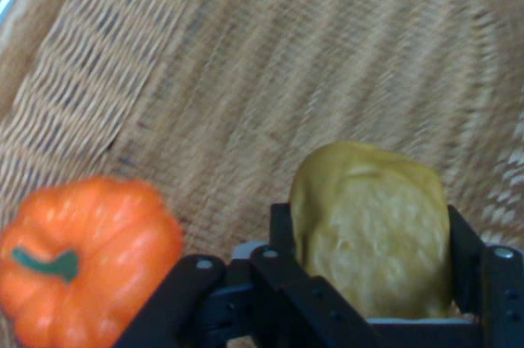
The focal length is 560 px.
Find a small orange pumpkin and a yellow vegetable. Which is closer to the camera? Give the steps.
Small orange pumpkin: at (88, 247), depth: about 24.1 cm
Yellow vegetable: at (371, 212), depth: about 15.7 cm
Compare the depths: 15.7 < 24.1
Closer to the camera: yellow vegetable
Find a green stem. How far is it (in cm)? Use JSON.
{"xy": [63, 266], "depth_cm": 23.7}
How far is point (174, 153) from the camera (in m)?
0.303
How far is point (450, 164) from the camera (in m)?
0.285
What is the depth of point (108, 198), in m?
0.249
